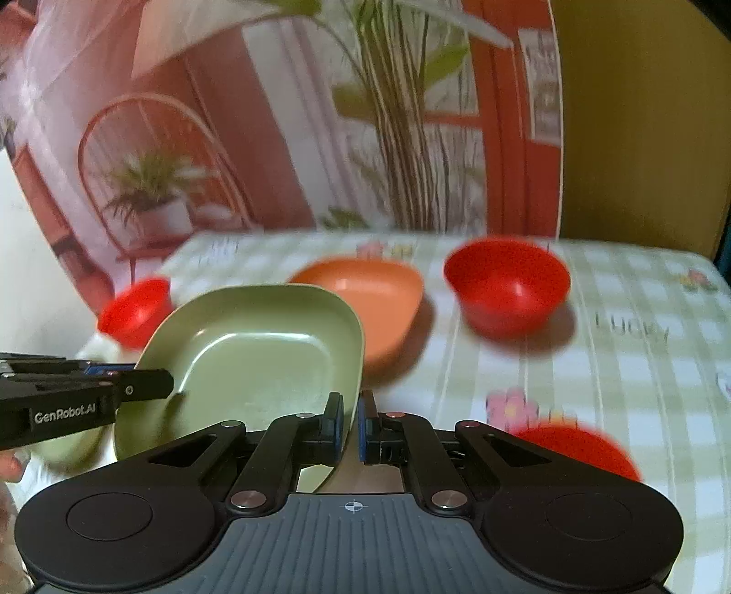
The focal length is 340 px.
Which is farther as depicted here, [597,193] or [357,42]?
[597,193]

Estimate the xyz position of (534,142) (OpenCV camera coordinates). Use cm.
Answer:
(23.4, -22.5, 34.4)

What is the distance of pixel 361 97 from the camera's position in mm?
379

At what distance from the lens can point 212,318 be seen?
21.5cm

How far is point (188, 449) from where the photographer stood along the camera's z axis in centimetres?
7.5

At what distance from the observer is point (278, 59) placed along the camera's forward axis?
353mm

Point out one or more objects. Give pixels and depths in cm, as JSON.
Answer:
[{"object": "orange plate", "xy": [370, 293], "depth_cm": 35.9}]

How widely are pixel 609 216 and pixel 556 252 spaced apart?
0.474 feet

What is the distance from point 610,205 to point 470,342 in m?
0.340

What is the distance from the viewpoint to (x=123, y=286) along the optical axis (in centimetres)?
81.0

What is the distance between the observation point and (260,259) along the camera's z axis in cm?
48.5

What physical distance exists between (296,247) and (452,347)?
29.0 centimetres

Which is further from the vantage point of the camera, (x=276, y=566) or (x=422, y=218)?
(x=422, y=218)

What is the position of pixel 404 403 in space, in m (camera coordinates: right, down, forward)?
(0.044, 0.065, 0.263)

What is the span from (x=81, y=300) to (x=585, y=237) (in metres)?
1.347

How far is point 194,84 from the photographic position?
1.281 feet

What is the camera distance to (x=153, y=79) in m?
0.383

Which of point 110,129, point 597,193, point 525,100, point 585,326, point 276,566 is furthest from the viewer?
point 110,129
